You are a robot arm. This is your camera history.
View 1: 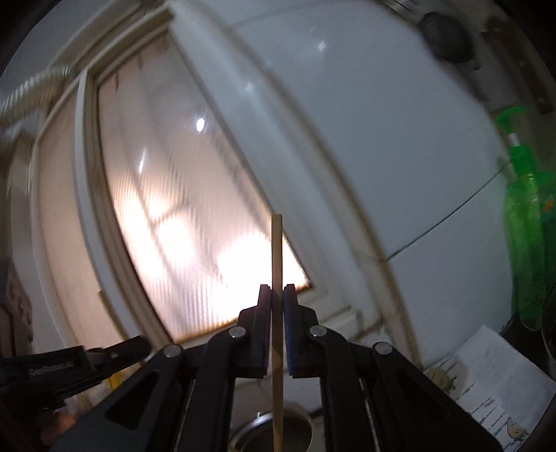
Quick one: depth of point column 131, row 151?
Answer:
392 mm
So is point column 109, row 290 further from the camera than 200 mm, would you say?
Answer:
yes
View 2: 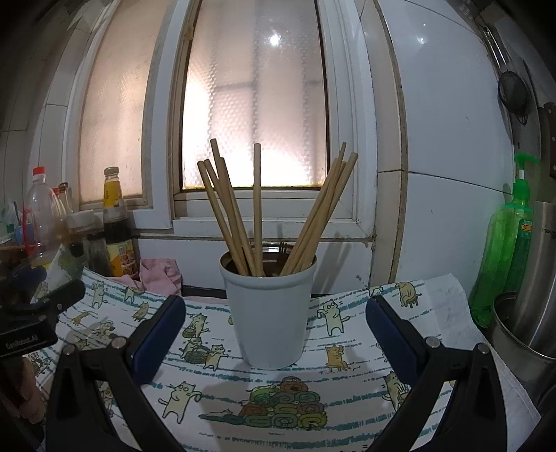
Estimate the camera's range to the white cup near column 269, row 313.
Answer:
169 mm
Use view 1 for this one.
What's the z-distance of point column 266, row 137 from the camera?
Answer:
278 mm
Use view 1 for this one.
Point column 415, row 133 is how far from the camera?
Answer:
159 mm
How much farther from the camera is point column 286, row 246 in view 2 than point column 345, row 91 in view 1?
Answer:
69 mm
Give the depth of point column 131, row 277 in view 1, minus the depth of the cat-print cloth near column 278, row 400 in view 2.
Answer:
204 mm
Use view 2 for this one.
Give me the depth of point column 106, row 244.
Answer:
340 mm
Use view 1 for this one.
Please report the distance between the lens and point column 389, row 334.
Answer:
246 mm
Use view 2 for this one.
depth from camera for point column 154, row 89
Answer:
312 mm
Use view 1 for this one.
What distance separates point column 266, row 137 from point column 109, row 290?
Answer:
378 mm
